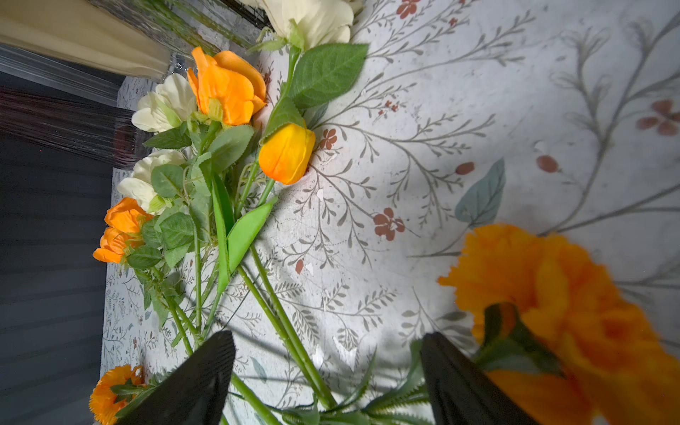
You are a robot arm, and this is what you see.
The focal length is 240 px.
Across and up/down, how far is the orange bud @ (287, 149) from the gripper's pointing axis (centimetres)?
To line the gripper up with the orange bud @ (287, 149) in its own frame, it should move 3.1 centimetres to the left and 4.7 centimetres up.
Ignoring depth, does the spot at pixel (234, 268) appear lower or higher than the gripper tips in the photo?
The spot at pixel (234, 268) is higher in the photo.
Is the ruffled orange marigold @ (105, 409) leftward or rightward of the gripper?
Left, I think.
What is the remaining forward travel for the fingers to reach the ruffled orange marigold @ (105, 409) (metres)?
0.108 metres ahead.
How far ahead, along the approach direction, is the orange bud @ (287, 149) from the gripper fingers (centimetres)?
10.4 centimetres ahead.
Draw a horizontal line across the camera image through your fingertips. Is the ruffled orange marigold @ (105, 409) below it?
Yes.
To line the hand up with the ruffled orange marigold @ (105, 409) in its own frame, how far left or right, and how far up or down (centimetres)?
The gripper should go 30.4 centimetres to the left and 28.3 centimetres down.
